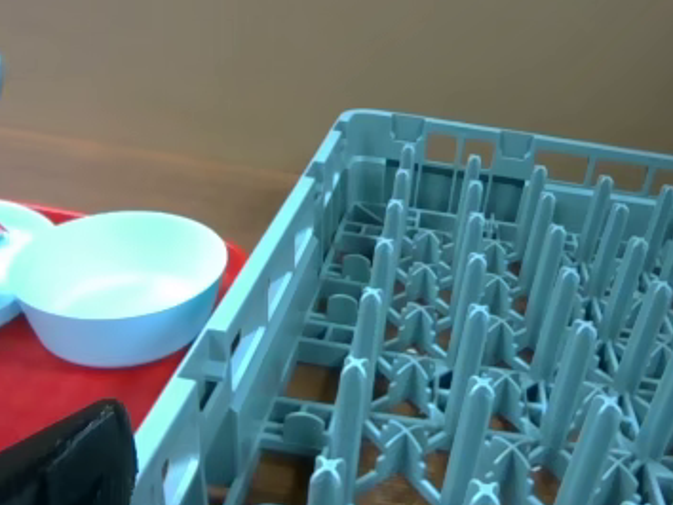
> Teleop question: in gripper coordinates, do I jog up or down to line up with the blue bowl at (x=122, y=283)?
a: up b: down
b
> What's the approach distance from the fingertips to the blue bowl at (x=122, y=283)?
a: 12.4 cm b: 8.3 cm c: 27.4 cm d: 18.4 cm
c
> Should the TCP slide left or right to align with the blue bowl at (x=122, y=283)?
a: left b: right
a
